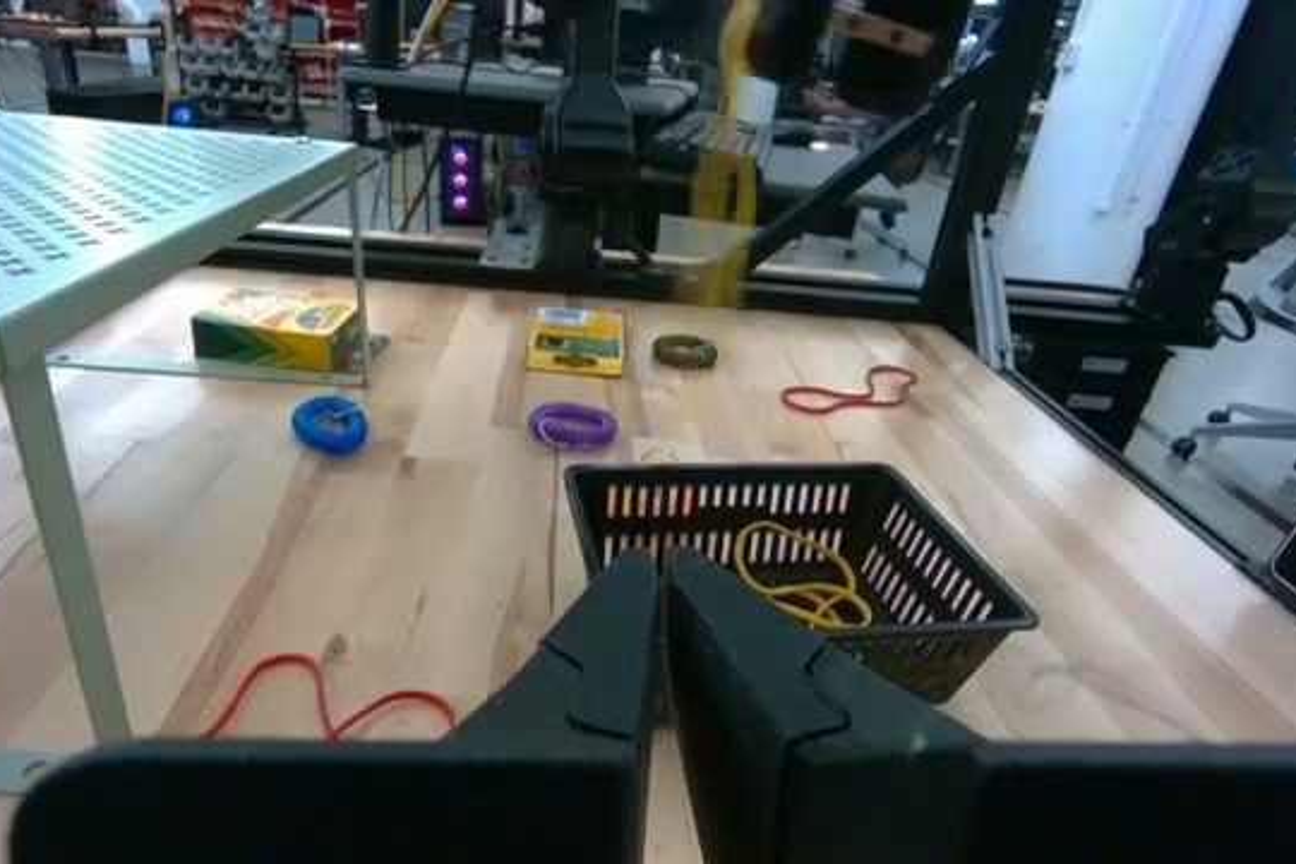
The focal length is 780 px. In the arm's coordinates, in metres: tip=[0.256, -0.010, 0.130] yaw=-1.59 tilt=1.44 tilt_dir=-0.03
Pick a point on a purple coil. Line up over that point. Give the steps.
Purple coil: at (570, 423)
Where the gripper would land: below the image
Offset right in the image ≈ -0.010 m
Offset up in the image ≈ 0.353 m
Image right, in the arm's axes = (cos(yaw), sin(yaw)) = (cos(-1.59), sin(-1.59)) = (-0.019, -1.000)
Image up, in the arm's axes = (-sin(yaw), cos(yaw)) = (1.000, -0.019)
Move = offset right * image right + offset up * image up = -0.010 * (-0.019, -1.000) + 0.353 * (1.000, -0.019) = (0.353, 0.003) m
Target = tip + move = (0.256, -0.010) + (0.353, 0.003) = (0.609, -0.007) m
Distance to move = sqrt(0.353^2 + 0.003^2) = 0.353 m
Lined up before the move (within 0.02 m)? 0.353 >= 0.02, so no
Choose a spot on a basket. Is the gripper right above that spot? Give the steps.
Basket: at (932, 579)
Where the gripper would land: below the image
Offset right in the image ≈ 0.142 m
Offset up in the image ≈ 0.169 m
Image right, in the arm's axes = (cos(yaw), sin(yaw)) = (cos(-1.59), sin(-1.59)) = (-0.019, -1.000)
Image up, in the arm's axes = (-sin(yaw), cos(yaw)) = (1.000, -0.019)
Move = offset right * image right + offset up * image up = 0.142 * (-0.019, -1.000) + 0.169 * (1.000, -0.019) = (0.166, -0.145) m
Target = tip + move = (0.256, -0.010) + (0.166, -0.145) = (0.422, -0.155) m
Distance to move = sqrt(0.166^2 + (-0.145)^2) = 0.220 m
Lined up (within 0.02 m)? 0.220 >= 0.02, so no
